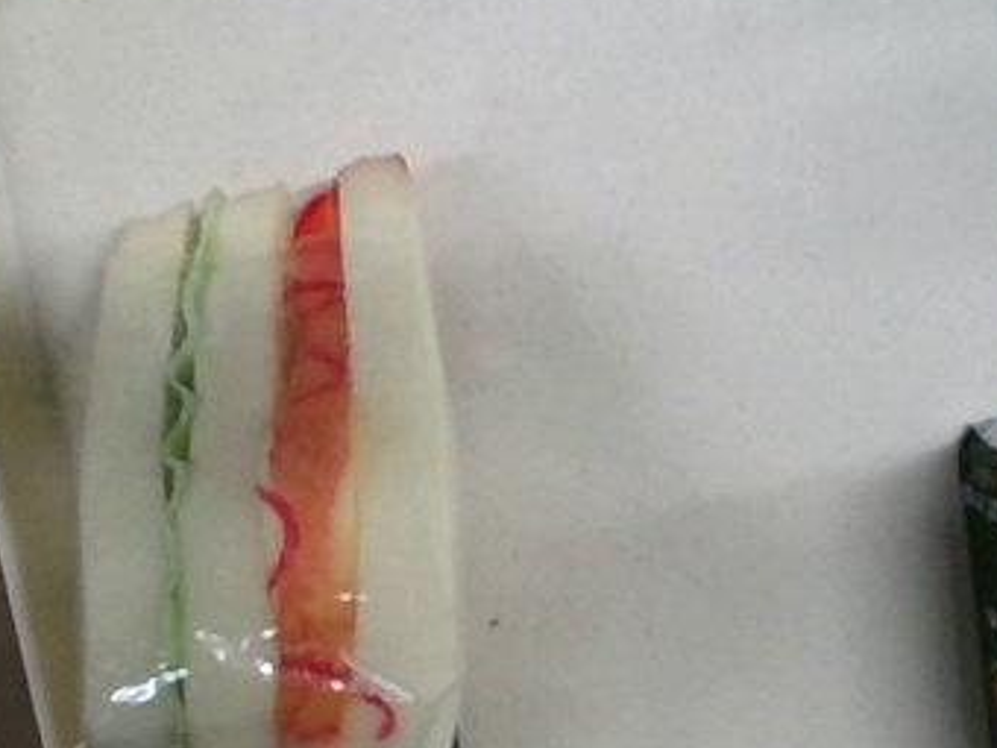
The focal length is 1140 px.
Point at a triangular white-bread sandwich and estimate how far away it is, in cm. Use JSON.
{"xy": [268, 435], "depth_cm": 13.7}
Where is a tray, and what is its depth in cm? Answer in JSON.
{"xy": [869, 101], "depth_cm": 19.2}
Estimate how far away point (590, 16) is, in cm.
18.8
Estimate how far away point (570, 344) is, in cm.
19.7
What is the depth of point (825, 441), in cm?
20.2
